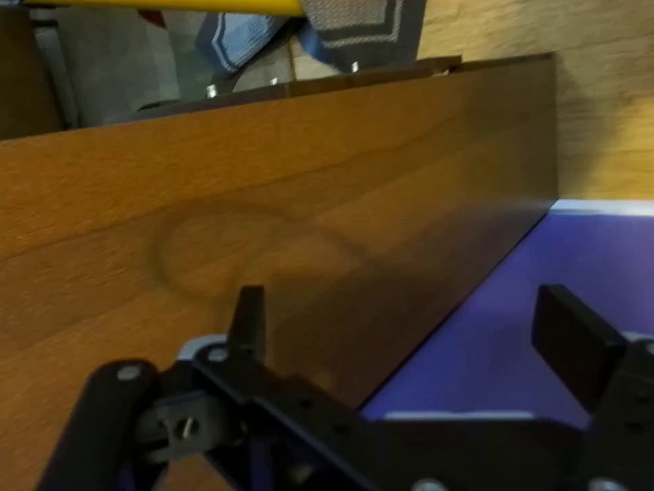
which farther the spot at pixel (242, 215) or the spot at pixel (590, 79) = The spot at pixel (590, 79)
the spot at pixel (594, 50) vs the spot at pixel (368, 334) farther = The spot at pixel (594, 50)
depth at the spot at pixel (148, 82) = 2.306 m
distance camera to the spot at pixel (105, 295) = 0.345 m
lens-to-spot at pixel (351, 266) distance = 0.602 m
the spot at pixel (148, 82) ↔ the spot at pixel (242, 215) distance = 2.136 m
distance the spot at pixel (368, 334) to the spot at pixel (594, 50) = 1.039 m
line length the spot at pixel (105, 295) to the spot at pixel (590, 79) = 1.316 m
